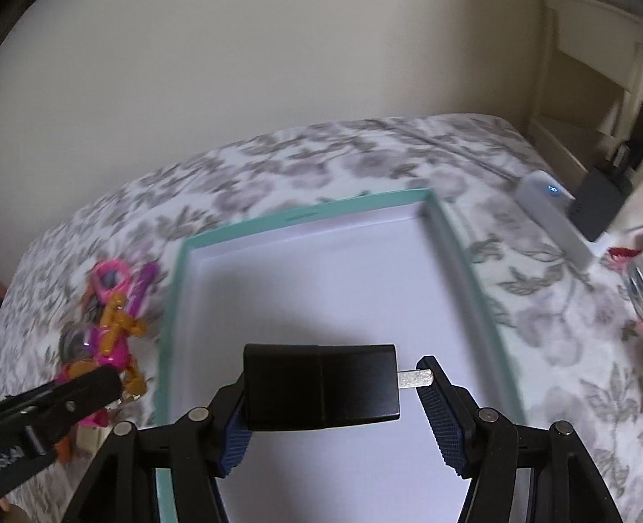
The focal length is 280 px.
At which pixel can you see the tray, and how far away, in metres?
(317, 275), 0.223 metres

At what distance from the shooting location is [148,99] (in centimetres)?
34.2

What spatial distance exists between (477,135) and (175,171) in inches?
18.33

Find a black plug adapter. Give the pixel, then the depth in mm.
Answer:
[322,388], 82 mm

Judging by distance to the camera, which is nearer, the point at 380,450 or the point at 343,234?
the point at 380,450

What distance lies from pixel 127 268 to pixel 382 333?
28.8 centimetres

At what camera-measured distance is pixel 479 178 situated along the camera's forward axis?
0.267m

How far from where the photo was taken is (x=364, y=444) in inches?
5.60

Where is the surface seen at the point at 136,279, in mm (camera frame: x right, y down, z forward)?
(-211, 16, 268)

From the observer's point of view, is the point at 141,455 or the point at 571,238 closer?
the point at 141,455

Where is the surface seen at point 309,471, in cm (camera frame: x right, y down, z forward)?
(-0.9, 12.8, 13.7)

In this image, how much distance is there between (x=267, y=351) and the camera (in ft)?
0.285

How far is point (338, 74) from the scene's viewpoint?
1.139 feet

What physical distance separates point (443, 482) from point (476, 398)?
0.060 m

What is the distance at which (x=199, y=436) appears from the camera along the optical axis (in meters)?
0.063

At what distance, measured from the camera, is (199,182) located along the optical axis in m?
0.352

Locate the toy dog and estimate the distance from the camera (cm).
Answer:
(113, 329), 11.5 cm

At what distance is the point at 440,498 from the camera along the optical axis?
0.110 metres

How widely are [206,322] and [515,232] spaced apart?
292 mm

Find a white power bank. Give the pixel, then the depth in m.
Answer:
[553, 211], 0.197 m

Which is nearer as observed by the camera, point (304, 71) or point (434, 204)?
point (434, 204)
